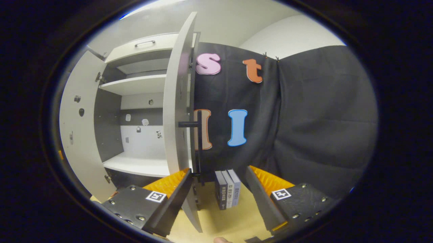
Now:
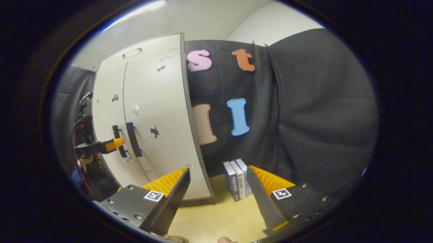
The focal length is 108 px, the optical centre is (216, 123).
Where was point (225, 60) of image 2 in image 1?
[234, 68]
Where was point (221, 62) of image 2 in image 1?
[230, 69]
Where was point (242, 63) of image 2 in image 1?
[250, 73]
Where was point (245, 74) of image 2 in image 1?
[251, 85]
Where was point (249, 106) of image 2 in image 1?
[250, 118]
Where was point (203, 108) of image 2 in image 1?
[204, 113]
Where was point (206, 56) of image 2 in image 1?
[216, 60]
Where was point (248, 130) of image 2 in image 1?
[244, 142]
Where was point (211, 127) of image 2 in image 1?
[209, 134]
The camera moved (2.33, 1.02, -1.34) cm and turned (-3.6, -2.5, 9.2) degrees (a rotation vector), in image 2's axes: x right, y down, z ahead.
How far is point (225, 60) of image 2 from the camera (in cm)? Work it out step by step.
Same point in image 1: (234, 68)
Lens distortion: too large to triangulate
Estimated depth ≈ 75.4 cm
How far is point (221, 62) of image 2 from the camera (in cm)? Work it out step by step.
Same point in image 1: (230, 69)
Lens distortion: too large to triangulate
Estimated depth ≈ 74.8 cm
